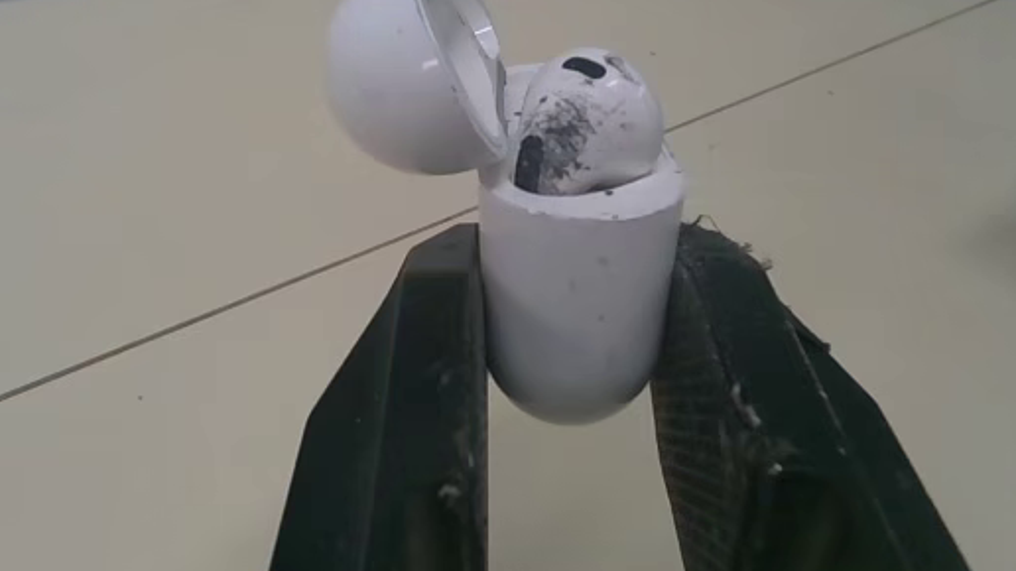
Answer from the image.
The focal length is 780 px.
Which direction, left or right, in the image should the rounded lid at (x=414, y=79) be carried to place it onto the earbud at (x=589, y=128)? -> right
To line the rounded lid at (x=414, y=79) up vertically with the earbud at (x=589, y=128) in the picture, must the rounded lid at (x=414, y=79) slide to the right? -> yes
